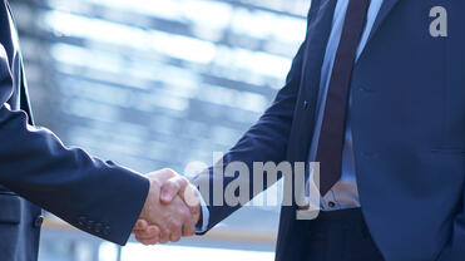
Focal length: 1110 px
Between the point at (428, 239) and the shirt cuff @ (202, 215), how much farther out is the latter? Use meters. A rough figure will do. Answer in JSON.
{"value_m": 0.4}
Can you estimate how far the point at (396, 163) is from the shirt cuff @ (202, 215)? Use meters. A rough figure will do. Answer in JSON.
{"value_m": 0.5}
The point at (295, 208) — depth? Use meters. A rough figure will do. Answer in JSON.
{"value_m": 1.7}
How much distance lies between the point at (367, 193) and the point at (295, 208), point to point? Use meters. A rough figure will do. Answer in JSON.
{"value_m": 0.2}
How far is the point at (396, 163) from me, looking through this camera? Use meters. A rough figure will do. Answer in JSON.
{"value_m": 1.5}
depth from camera for the point at (367, 193)
Use meters. A rough figure will do. Answer in JSON.
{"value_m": 1.5}
